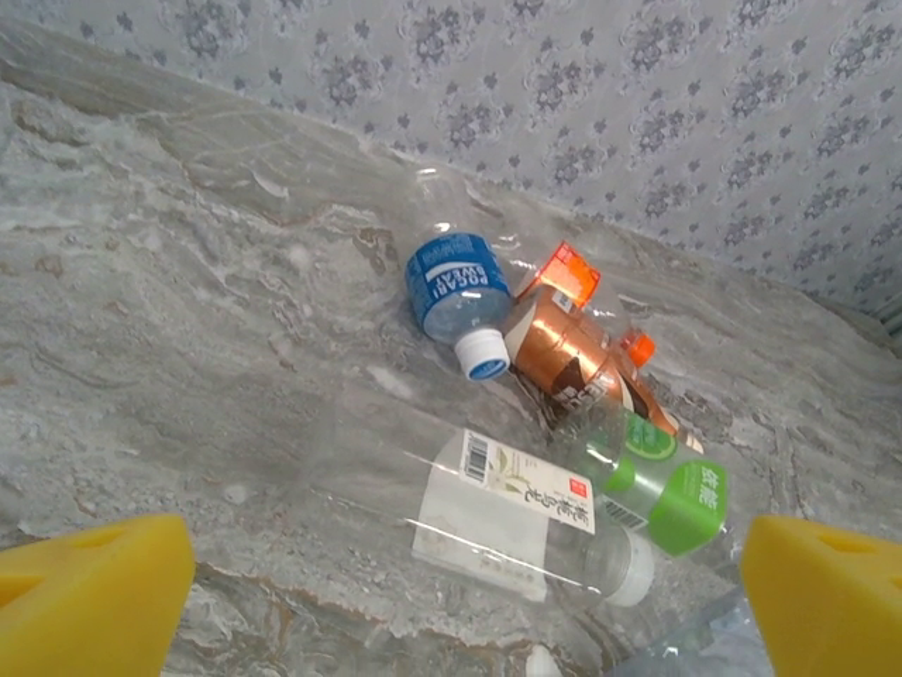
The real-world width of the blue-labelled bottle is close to 6 centimetres.
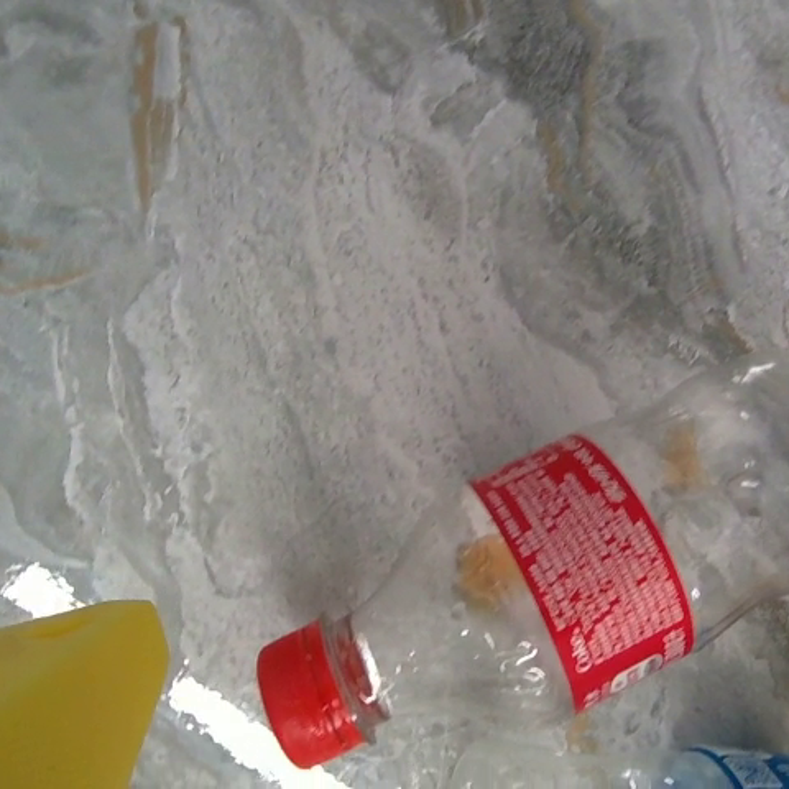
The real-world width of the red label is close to 3 centimetres.
